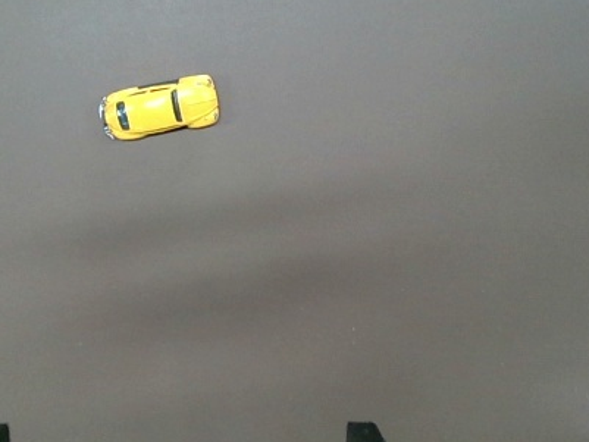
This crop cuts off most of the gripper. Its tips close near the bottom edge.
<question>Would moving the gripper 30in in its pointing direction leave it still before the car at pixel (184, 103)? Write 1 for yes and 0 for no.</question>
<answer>0</answer>
